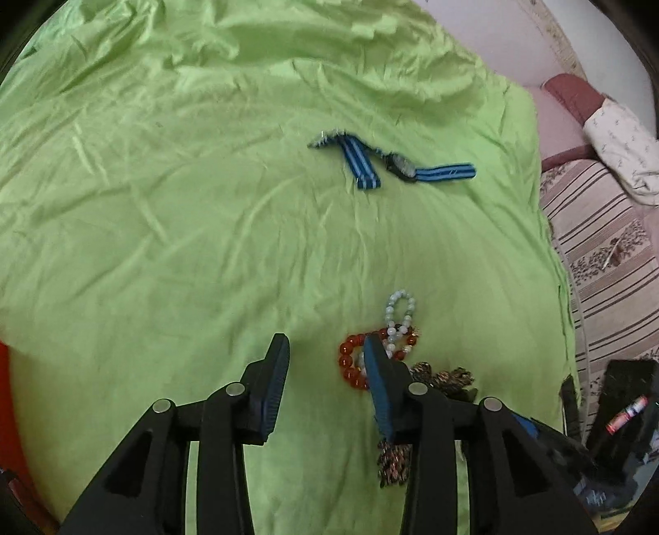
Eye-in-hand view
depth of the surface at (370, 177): 21.0 centimeters
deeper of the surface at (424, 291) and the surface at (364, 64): The surface at (364, 64)
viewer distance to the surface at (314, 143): 20.5 centimeters
